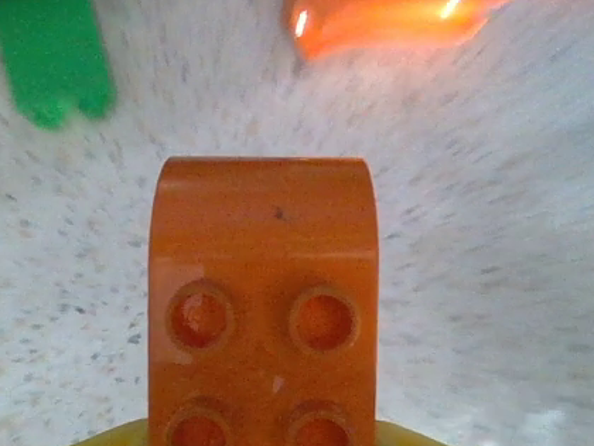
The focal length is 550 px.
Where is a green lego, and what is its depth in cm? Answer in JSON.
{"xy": [45, 21], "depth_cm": 17.6}
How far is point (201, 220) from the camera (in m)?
0.07
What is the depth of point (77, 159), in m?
0.19
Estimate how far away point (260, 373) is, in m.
0.07
